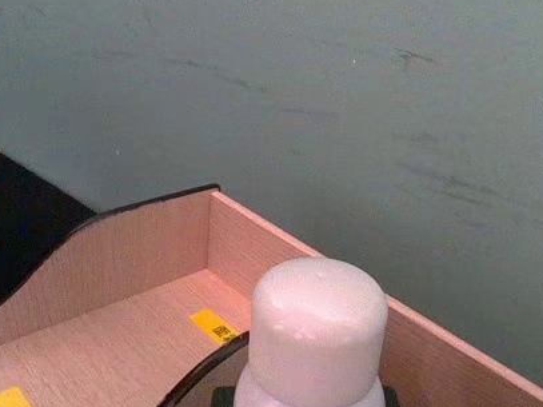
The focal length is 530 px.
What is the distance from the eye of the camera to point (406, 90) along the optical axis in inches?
11.61

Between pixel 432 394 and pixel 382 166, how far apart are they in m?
0.144

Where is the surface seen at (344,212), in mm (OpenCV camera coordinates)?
(48, 6, 347)

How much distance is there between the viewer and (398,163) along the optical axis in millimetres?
311

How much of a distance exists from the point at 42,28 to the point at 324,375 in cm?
51.5

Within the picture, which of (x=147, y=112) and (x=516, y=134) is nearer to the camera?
(x=516, y=134)

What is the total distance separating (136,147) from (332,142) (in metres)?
0.216

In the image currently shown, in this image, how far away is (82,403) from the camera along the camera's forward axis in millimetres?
226

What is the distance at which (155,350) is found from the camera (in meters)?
0.262

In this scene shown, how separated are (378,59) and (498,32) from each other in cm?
6.7

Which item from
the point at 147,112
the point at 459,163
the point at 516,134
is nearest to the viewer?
the point at 516,134

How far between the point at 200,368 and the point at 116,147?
13.83 inches

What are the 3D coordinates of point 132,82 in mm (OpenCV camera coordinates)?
(-118, -103, 457)

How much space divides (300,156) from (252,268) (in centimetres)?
9.8

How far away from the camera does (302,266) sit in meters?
0.134

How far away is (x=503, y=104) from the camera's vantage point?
0.861 ft

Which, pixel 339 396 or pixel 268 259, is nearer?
pixel 339 396

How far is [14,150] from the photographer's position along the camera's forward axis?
65.5 centimetres

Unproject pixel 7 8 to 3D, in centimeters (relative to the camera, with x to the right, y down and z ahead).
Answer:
(-27.3, -20.1, 55.8)

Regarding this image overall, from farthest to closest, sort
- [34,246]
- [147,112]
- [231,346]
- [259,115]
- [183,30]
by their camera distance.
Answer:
[34,246] > [147,112] > [183,30] > [259,115] > [231,346]

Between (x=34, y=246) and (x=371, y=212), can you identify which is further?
(x=34, y=246)

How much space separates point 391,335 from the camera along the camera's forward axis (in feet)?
0.748

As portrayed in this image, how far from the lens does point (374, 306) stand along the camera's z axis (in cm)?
12.2
